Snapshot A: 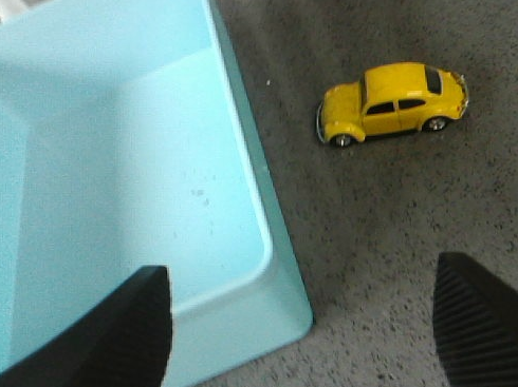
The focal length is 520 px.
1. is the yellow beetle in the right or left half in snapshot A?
right
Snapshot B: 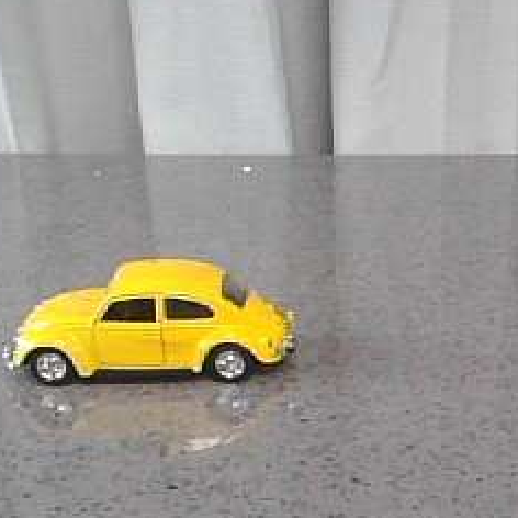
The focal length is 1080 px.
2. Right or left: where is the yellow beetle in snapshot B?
left
